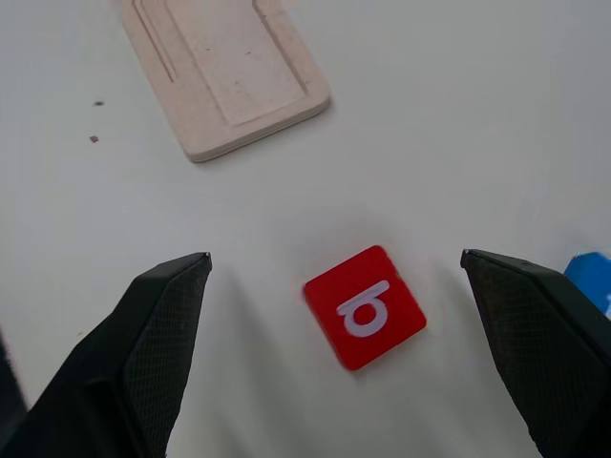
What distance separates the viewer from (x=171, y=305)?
0.244 feet

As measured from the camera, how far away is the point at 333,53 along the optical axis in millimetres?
154

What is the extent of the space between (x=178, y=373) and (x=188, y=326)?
0.011 metres

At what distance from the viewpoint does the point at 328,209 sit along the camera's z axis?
0.136m

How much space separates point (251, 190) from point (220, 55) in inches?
2.18

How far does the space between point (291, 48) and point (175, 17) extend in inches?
1.86

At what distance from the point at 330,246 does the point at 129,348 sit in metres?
0.082

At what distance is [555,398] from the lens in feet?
0.218

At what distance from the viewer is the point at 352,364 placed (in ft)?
0.373

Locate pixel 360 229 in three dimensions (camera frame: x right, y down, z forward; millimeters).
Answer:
(21, 0, 134)

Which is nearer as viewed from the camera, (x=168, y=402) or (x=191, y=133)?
(x=168, y=402)

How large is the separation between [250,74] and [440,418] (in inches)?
5.42

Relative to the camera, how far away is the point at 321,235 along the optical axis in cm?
13.3

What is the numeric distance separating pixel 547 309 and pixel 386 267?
0.055 meters

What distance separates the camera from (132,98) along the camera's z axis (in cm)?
14.2

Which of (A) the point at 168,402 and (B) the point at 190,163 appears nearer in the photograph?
(A) the point at 168,402

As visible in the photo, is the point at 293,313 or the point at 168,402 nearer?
the point at 168,402

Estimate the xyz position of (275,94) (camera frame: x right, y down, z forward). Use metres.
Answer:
(-0.010, -0.051, 0.143)

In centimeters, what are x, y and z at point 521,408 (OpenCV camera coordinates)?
(4.5, 3.7, 7.7)

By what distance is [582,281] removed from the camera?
12.0 cm

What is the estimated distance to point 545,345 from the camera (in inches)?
2.71
